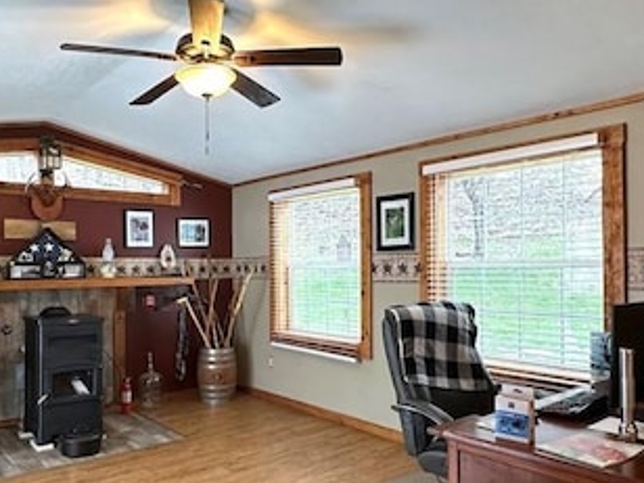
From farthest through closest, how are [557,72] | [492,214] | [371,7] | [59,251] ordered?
[59,251]
[492,214]
[557,72]
[371,7]

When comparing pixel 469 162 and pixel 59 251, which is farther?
pixel 59 251

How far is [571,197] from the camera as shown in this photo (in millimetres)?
3435

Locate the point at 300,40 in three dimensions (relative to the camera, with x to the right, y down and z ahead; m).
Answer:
(-0.12, -0.99, 2.91)

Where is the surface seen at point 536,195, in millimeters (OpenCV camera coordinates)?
(1260, -263, 3598)

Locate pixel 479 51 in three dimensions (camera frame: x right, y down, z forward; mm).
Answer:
(729, -891, 2857)

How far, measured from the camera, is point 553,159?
350cm

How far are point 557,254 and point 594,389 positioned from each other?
106 cm

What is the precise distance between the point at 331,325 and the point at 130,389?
1926 millimetres

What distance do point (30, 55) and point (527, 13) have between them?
241 cm

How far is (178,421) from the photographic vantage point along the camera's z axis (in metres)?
4.67

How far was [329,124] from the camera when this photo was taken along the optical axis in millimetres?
4033

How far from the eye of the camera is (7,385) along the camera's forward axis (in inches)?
175

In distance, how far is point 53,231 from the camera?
4.73m

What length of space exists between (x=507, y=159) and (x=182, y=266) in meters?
3.14

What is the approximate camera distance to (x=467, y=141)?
390cm

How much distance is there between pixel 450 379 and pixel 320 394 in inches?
83.8

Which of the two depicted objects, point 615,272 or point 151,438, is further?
point 151,438

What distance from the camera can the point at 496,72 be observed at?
3051 millimetres

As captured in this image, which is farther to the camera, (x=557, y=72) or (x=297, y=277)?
(x=297, y=277)

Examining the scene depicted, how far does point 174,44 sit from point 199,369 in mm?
3316

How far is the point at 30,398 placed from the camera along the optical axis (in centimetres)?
407

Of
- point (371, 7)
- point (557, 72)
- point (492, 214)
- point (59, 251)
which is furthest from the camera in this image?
point (59, 251)
